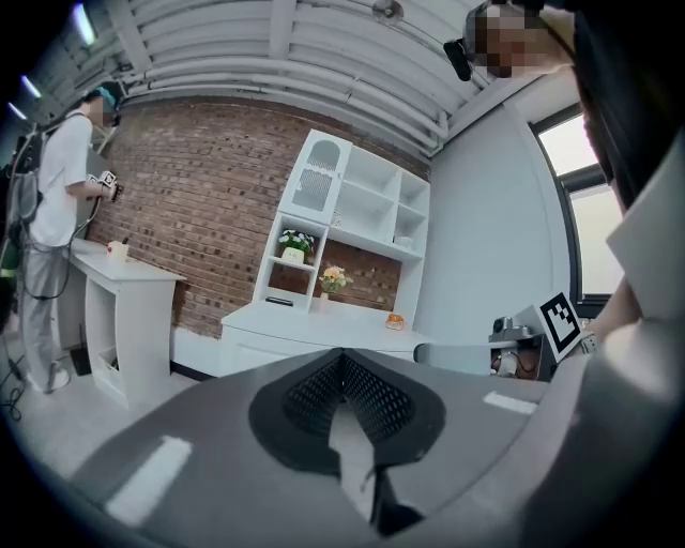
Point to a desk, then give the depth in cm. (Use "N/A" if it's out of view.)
(x=322, y=322), 74.0 centimeters
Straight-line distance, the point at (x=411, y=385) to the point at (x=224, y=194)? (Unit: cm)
144.2
